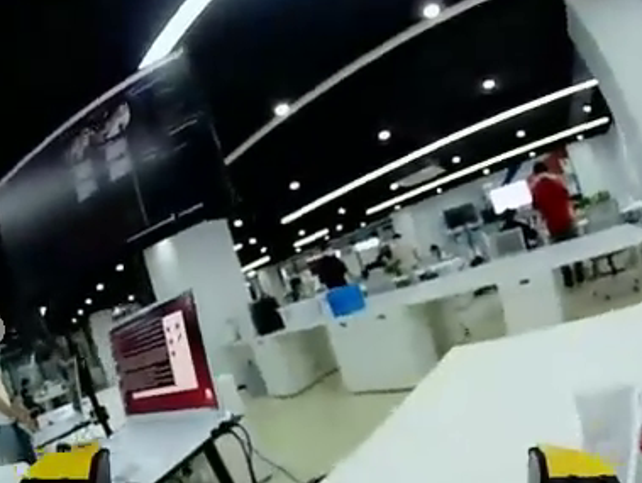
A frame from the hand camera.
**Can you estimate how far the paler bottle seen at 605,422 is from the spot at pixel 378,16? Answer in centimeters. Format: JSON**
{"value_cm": 276.2}

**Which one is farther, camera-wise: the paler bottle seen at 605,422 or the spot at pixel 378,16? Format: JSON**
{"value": "spot at pixel 378,16"}

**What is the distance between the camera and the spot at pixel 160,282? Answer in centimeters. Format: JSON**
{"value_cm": 481.1}

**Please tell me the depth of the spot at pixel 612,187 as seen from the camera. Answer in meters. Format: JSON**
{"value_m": 4.379}

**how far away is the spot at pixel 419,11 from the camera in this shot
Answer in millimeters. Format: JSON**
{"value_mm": 2259}

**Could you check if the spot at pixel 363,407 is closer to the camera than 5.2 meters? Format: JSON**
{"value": true}

